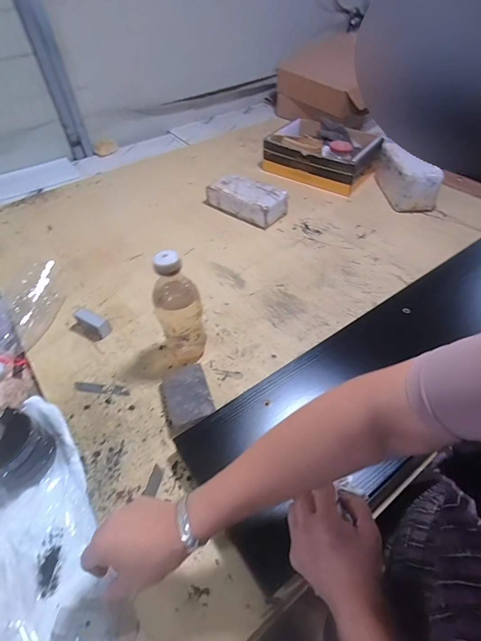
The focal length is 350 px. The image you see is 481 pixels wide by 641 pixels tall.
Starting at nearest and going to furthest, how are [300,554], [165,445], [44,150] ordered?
1. [300,554]
2. [165,445]
3. [44,150]

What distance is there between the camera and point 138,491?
0.48 metres

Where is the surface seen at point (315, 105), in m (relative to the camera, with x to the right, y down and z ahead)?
(0.328, -0.945, 1.520)

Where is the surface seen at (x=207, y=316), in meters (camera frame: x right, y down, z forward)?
(-0.068, -0.008, 0.711)

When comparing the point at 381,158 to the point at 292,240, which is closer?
the point at 292,240

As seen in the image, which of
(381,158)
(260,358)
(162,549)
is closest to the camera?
(162,549)

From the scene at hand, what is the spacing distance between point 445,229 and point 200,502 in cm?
90.1

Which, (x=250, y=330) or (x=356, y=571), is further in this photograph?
(x=250, y=330)

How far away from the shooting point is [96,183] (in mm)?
1116

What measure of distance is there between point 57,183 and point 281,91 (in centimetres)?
113.5

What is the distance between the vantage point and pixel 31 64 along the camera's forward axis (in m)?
1.09

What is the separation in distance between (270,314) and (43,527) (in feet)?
1.64

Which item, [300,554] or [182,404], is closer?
[300,554]

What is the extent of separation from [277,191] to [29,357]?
70.2 cm

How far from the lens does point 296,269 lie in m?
0.80

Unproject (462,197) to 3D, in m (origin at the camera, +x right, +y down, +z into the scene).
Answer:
(0.634, -0.351, 0.990)

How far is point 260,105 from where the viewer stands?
1.69m

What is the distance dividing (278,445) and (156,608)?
263mm

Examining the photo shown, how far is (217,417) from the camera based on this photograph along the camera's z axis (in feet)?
1.76

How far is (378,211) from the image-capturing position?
97.1cm

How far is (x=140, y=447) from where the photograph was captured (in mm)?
529

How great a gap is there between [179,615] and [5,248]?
0.90 metres

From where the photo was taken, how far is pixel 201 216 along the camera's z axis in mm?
1018
